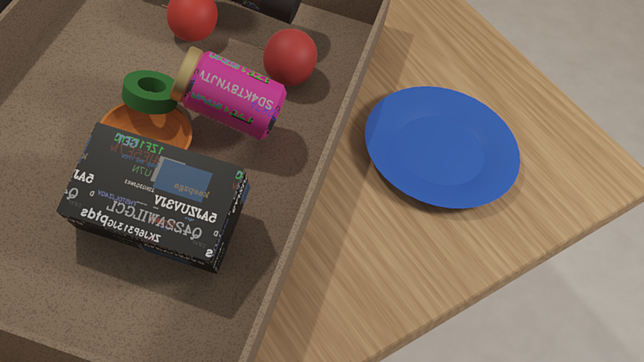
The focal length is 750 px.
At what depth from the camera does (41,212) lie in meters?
0.778

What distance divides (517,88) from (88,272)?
59.2 centimetres

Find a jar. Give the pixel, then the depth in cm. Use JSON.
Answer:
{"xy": [228, 93], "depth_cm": 79.8}

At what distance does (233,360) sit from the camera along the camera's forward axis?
0.710m

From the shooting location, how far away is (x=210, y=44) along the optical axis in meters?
0.964

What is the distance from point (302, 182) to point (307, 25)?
265 mm

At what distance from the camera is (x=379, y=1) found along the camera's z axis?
3.276 ft

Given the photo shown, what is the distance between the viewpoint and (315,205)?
83.7 cm

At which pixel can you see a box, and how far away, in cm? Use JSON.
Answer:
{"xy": [155, 197], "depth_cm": 72.0}

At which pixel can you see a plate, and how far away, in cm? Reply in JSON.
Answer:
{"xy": [442, 147], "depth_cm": 91.1}

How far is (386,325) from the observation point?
759mm

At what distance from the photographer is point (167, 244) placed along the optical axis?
0.705m

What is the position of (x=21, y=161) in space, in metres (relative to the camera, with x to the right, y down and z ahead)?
(-0.324, -0.021, 0.813)

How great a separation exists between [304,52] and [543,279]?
3.426ft

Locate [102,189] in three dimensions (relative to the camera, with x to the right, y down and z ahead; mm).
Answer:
(-211, 8, 723)

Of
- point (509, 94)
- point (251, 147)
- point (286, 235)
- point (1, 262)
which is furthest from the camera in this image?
point (509, 94)

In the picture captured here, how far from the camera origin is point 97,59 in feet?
3.019

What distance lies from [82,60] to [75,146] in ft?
0.442

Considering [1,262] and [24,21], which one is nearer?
[1,262]

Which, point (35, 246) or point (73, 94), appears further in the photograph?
point (73, 94)
